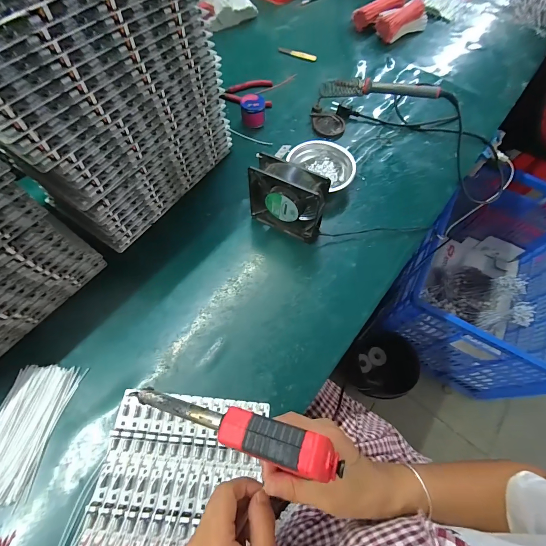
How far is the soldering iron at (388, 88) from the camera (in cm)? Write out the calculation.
Opposite edges: (320, 87), (441, 88)
True size across the line of sight ≈ 23.2 cm
Apparent size = √((441 − 320)² + (88 − 87)²) = 121 px
Focal length ≈ 300 px
Depth = focal length × true size ÷ apparent size = 300 × 23.2 ÷ 121 = 57.5 cm
